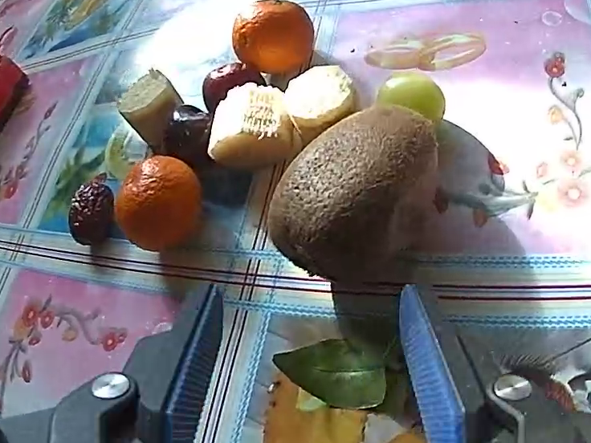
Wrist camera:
Looking at the brown kiwi at (x=352, y=201), how wide is it?

About 58 mm

Tell which is farther away: the orange at (x=160, y=194) or the brown kiwi at (x=352, y=201).

The orange

Could you tell me how far apart the orange at (x=160, y=194) and the green grape at (x=418, y=92) really are?

About 99 mm

please estimate depth for the green grape at (x=418, y=92)

About 172 mm

